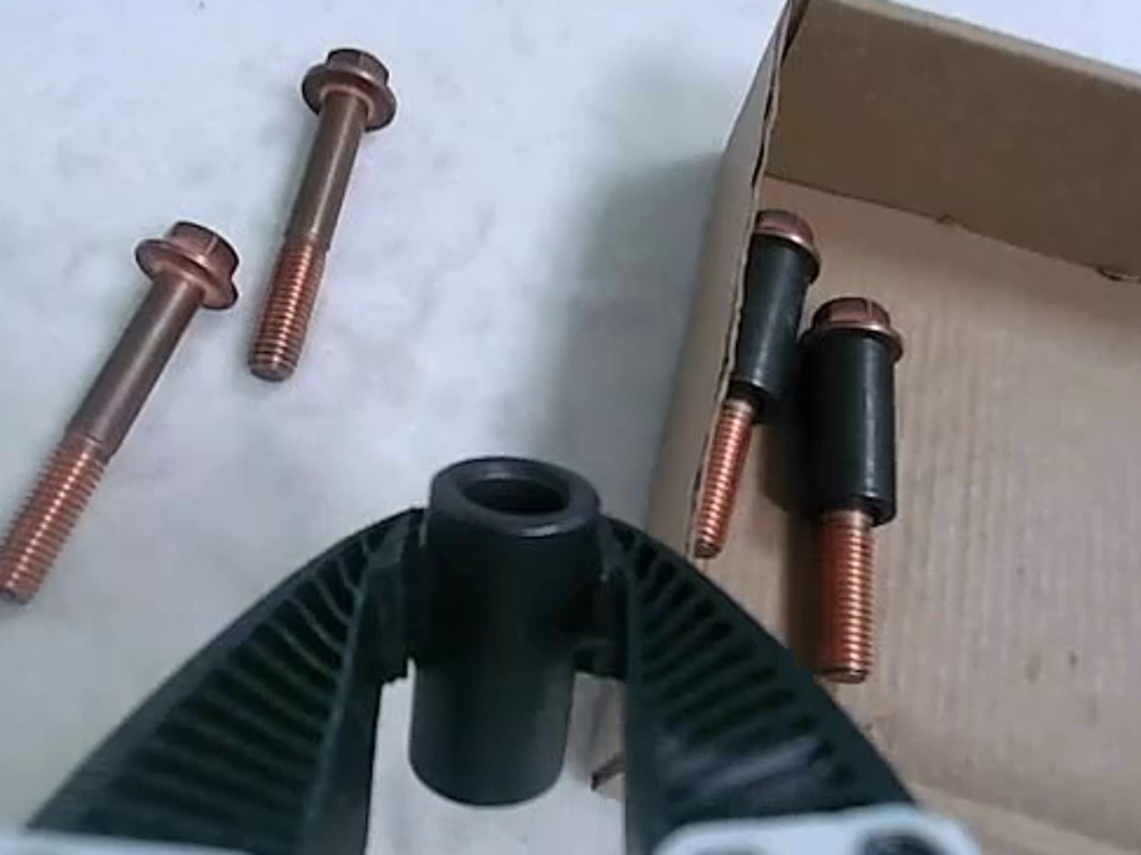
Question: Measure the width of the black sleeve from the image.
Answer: 21 mm

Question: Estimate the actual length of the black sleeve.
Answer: 42 mm

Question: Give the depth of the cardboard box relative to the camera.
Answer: 217 mm

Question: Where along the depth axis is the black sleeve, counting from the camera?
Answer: 119 mm

